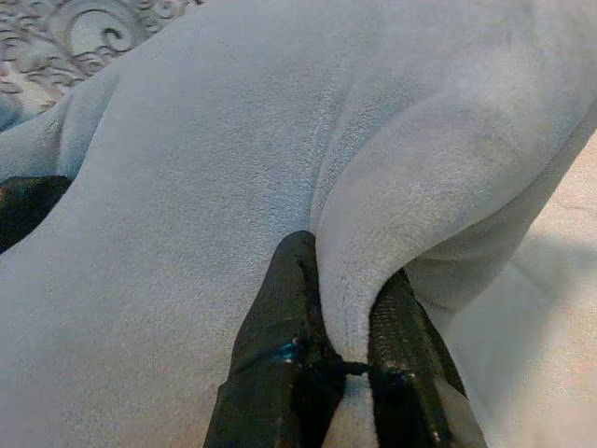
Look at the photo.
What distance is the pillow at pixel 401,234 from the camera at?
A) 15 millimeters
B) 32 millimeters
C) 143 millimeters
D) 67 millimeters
D) 67 millimeters

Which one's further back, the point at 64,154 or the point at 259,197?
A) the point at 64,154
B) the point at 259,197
A) the point at 64,154

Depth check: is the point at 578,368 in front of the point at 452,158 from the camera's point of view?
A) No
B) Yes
A) No

